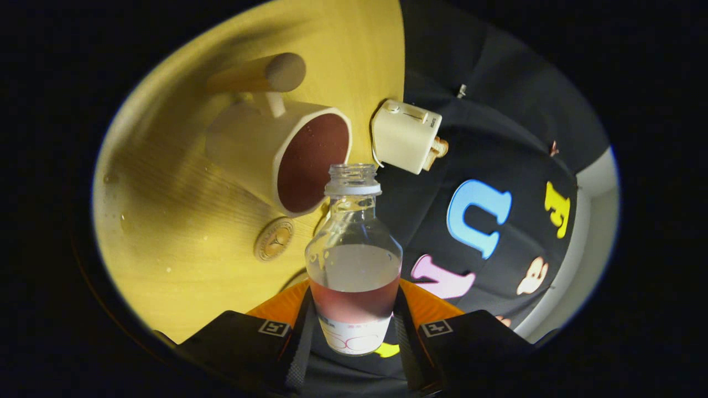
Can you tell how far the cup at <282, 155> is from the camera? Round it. 3 inches
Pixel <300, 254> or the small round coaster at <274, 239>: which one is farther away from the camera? Pixel <300, 254>
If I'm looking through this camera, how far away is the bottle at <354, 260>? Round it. 3 inches
